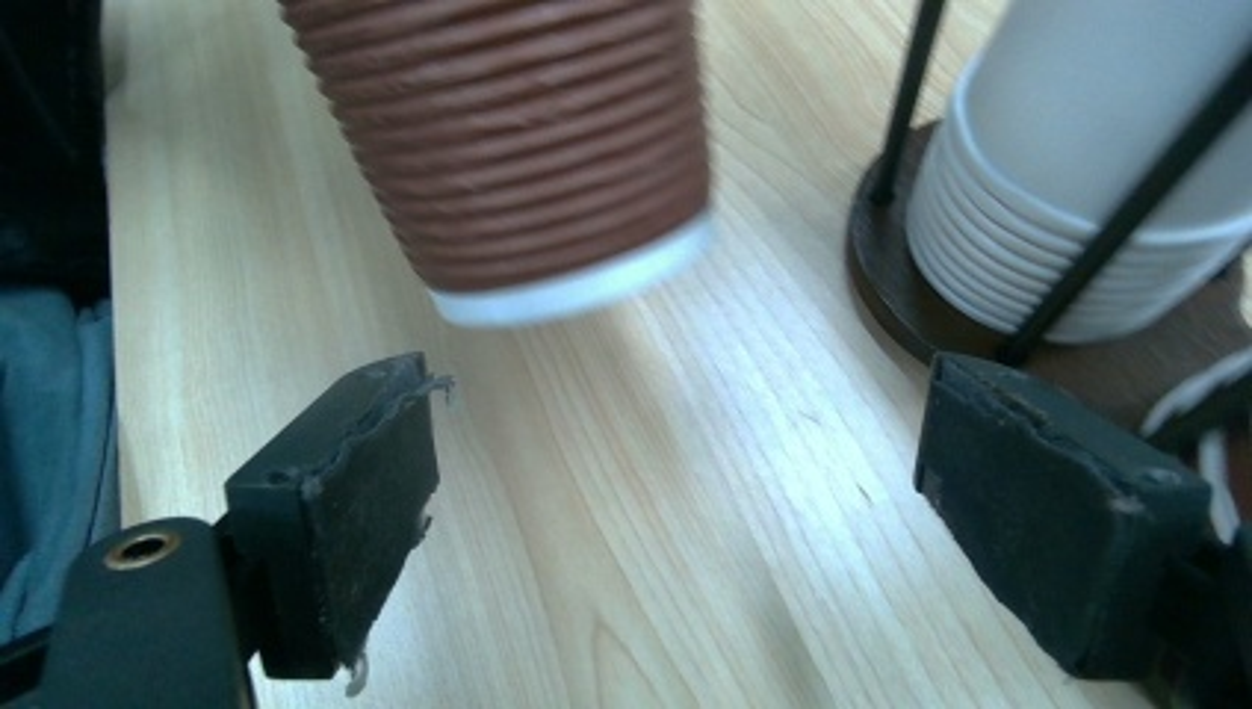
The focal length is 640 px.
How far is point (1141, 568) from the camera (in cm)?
6.1
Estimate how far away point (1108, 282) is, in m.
0.151
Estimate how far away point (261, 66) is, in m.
0.304
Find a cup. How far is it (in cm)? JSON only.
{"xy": [518, 107], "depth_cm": 9.2}
